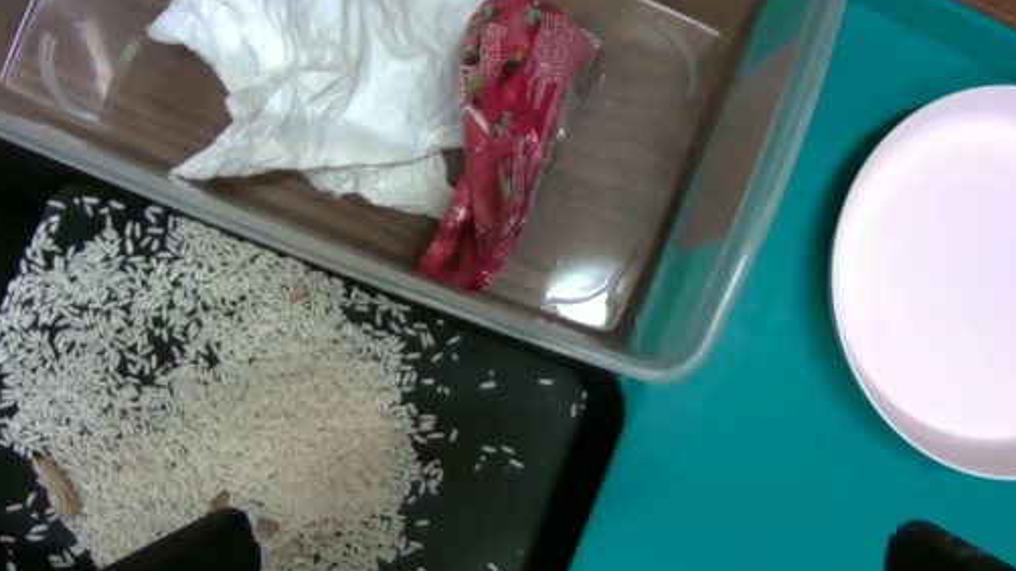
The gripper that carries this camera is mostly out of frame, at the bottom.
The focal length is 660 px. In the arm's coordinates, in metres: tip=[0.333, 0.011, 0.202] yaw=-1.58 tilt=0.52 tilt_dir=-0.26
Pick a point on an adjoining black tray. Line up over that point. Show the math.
Adjoining black tray: at (506, 515)
Spot straight below the gripper: (510, 406)
Offset right in the picture ≈ -0.002 m
Offset up in the picture ≈ -0.049 m
Picture right, in the arm's axes = (cos(yaw), sin(yaw)) = (cos(-1.58), sin(-1.58)) = (-0.009, -1.000)
Picture up, in the arm's axes = (-sin(yaw), cos(yaw)) = (1.000, -0.009)
Move = offset right × picture right + offset up × picture up = -0.002 × (-0.009, -1.000) + (-0.049) × (1.000, -0.009) = (-0.049, 0.002) m
Target = tip + move = (0.333, 0.011) + (-0.049, 0.002) = (0.284, 0.013) m
Distance to move = √((-0.049)² + 0.002²) = 0.049 m
Lined up to begin with (within 0.02 m)? 0.049 ≥ 0.02, so no
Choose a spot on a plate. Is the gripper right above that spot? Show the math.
Plate: at (1010, 280)
Spot straight below the gripper: (510, 406)
Offset right in the picture ≈ 0.248 m
Offset up in the picture ≈ 0.062 m
Picture right, in the arm's axes = (cos(yaw), sin(yaw)) = (cos(-1.58), sin(-1.58)) = (-0.009, -1.000)
Picture up, in the arm's axes = (-sin(yaw), cos(yaw)) = (1.000, -0.009)
Move = offset right × picture right + offset up × picture up = 0.248 × (-0.009, -1.000) + 0.062 × (1.000, -0.009) = (0.060, -0.249) m
Target = tip + move = (0.333, 0.011) + (0.060, -0.249) = (0.393, -0.238) m
Distance to move = √(0.060² + (-0.249)²) = 0.256 m
Lined up (within 0.02 m)? 0.256 ≥ 0.02, so no
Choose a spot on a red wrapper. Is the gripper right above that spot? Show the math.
Red wrapper: at (529, 57)
Spot straight below the gripper: (510, 406)
Offset right in the picture ≈ 0.004 m
Offset up in the picture ≈ 0.142 m
Picture right, in the arm's axes = (cos(yaw), sin(yaw)) = (cos(-1.58), sin(-1.58)) = (-0.009, -1.000)
Picture up, in the arm's axes = (-sin(yaw), cos(yaw)) = (1.000, -0.009)
Move = offset right × picture right + offset up × picture up = 0.004 × (-0.009, -1.000) + 0.142 × (1.000, -0.009) = (0.142, -0.005) m
Target = tip + move = (0.333, 0.011) + (0.142, -0.005) = (0.475, 0.006) m
Distance to move = √(0.142² + (-0.005)²) = 0.142 m
Lined up (within 0.02 m)? 0.142 ≥ 0.02, so no
